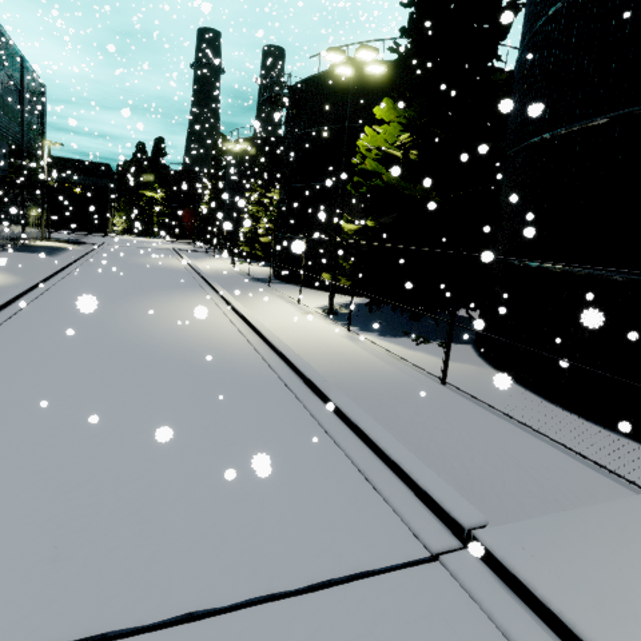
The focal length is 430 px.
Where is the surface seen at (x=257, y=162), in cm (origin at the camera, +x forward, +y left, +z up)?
(3901, 593, 1487)

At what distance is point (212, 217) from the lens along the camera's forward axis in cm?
5391

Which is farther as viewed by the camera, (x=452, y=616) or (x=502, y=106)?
(x=502, y=106)

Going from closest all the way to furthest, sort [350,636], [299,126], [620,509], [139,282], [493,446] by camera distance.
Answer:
[350,636], [620,509], [493,446], [139,282], [299,126]

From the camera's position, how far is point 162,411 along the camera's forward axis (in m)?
7.49

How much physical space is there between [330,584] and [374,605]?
0.47 metres

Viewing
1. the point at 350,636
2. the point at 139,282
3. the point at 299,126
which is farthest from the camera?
the point at 299,126

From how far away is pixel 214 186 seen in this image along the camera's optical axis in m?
52.5

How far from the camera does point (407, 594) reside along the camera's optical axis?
4.19m

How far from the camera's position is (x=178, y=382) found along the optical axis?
29.2 ft

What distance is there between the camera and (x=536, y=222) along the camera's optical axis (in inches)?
409

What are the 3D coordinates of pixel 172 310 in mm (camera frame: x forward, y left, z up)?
(15947, 5534, 428)

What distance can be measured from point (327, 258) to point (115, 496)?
20.1m

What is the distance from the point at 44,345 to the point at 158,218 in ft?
218

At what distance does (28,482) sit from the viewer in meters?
5.24

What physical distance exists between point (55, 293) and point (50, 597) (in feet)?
52.8

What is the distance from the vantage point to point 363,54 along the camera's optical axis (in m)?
15.1

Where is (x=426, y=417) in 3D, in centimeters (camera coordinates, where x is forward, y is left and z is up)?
(828, -202, -181)

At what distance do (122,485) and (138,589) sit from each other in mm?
1692

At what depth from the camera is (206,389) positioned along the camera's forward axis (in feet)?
28.6

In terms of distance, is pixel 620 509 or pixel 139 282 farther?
pixel 139 282

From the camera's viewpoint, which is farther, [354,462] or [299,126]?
[299,126]

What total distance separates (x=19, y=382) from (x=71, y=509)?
449 centimetres
